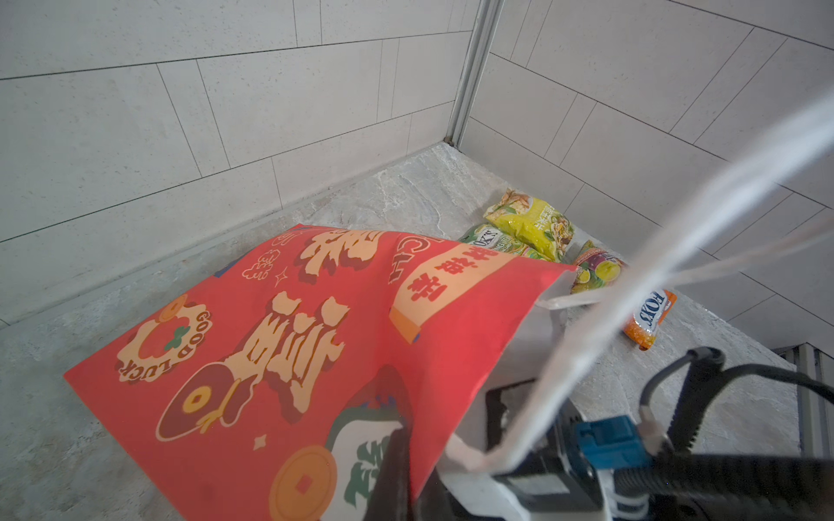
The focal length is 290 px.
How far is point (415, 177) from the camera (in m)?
0.589
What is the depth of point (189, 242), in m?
0.419
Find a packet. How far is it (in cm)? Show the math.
Pixel: (522, 215)
Edge pixels: (500, 201), (567, 244)
Span in pixels = sqrt((567 - 500)**2 + (244 - 201)**2) = 80 px
True span ~ 14.0 cm
Distance from the camera = focal length * true span / span in pixels = 290 * 14.0 / 80 = 50.8 cm
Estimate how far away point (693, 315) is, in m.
0.485
